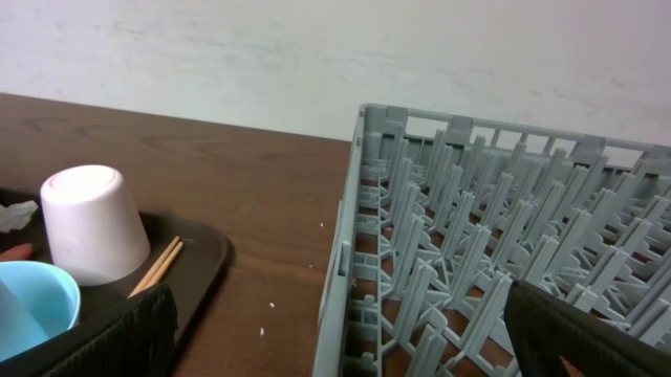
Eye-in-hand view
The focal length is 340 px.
Input: Along whichever side is longest, how long is the cup at <99, 242>? Answer in m.
Output: 0.100 meters
Input: How far into the scene is the cup at <99, 242>, counting from the camera? Answer in m.
Output: 0.272 meters
